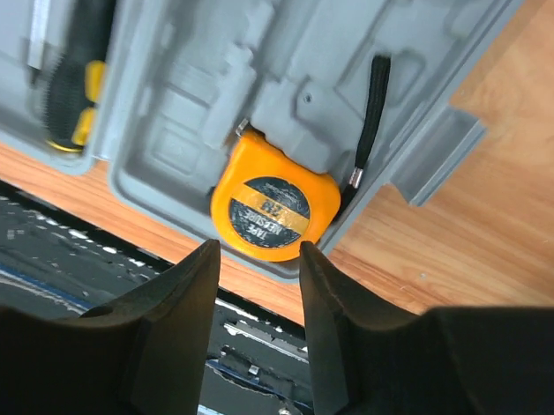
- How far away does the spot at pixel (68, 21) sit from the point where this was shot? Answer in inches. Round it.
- 6 in
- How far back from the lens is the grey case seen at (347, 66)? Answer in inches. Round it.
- 6 in
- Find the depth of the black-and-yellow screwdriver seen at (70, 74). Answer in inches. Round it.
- 6 in
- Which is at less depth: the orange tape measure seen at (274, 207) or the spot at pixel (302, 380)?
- the orange tape measure seen at (274, 207)
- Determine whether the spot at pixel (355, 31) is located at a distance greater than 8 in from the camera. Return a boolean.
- false
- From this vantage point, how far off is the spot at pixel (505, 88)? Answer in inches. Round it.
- 6 in
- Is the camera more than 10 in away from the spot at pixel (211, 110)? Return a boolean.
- false
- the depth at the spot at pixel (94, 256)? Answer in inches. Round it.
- 9 in
